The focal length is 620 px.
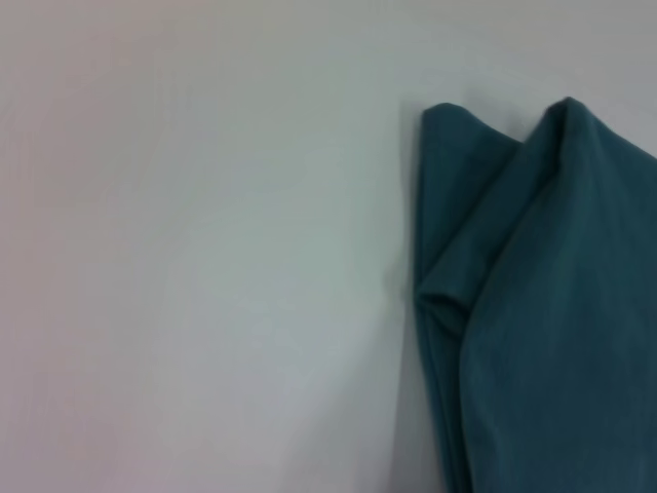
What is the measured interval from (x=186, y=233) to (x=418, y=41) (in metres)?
0.181

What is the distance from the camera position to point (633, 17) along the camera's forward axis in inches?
17.74

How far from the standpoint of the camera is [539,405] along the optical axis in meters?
0.271

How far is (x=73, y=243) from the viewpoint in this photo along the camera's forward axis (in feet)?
0.723

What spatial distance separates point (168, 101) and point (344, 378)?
5.31 inches

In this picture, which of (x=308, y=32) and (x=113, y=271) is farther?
(x=308, y=32)

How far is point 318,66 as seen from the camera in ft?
1.003

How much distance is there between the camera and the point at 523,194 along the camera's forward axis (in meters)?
0.319

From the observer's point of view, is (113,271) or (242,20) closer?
(113,271)

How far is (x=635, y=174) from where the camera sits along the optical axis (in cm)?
36.3

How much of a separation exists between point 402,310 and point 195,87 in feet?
0.428

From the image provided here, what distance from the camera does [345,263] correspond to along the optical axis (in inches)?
10.30

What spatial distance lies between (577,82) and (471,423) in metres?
0.238

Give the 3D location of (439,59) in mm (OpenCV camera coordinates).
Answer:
(65, -105, 345)

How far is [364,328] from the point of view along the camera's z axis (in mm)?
252

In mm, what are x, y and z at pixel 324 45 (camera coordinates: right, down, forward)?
(2, -101, 310)
